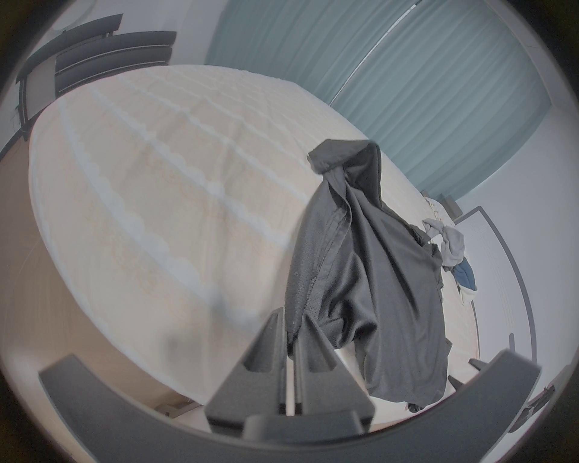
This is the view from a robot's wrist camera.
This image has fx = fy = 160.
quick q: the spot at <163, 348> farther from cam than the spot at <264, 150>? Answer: no
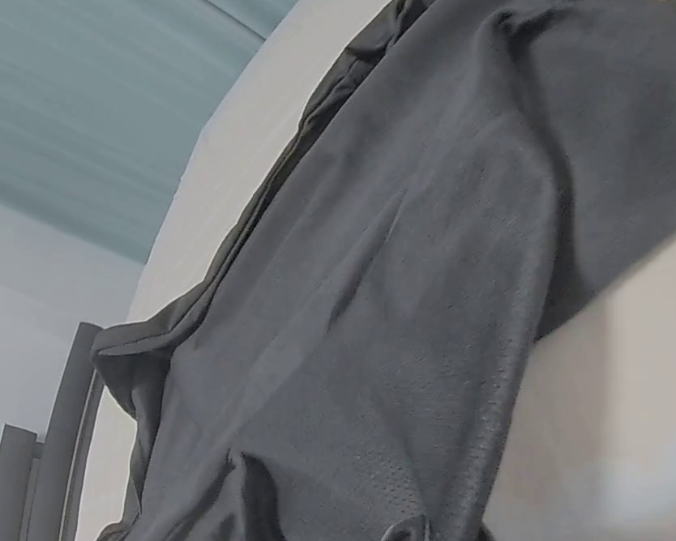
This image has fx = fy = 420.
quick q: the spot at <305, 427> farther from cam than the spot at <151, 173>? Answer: no
